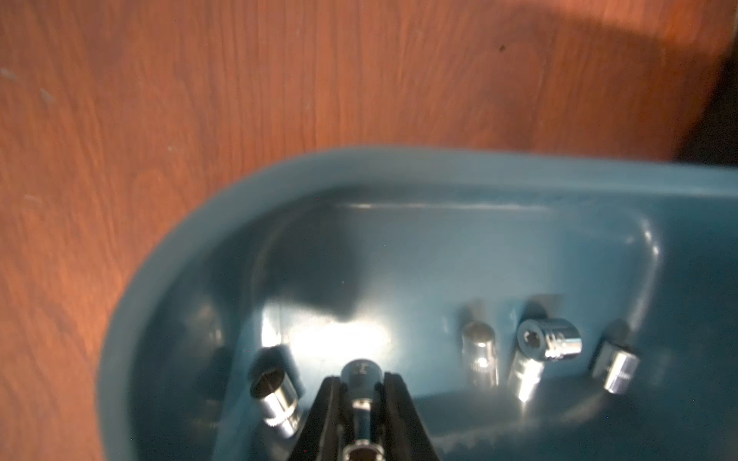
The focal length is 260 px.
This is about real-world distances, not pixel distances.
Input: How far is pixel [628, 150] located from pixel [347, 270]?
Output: About 153 mm.
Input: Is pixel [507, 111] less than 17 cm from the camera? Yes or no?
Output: Yes.
